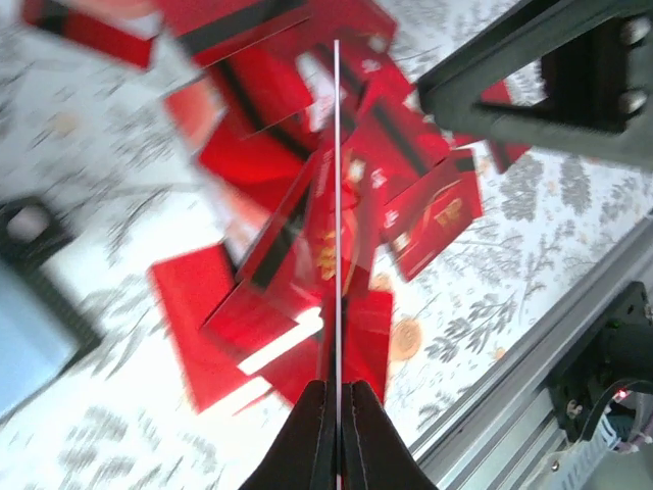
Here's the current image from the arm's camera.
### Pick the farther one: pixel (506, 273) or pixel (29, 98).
pixel (506, 273)

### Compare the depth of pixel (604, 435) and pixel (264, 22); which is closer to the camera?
pixel (264, 22)

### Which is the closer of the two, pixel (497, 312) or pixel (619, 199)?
pixel (497, 312)

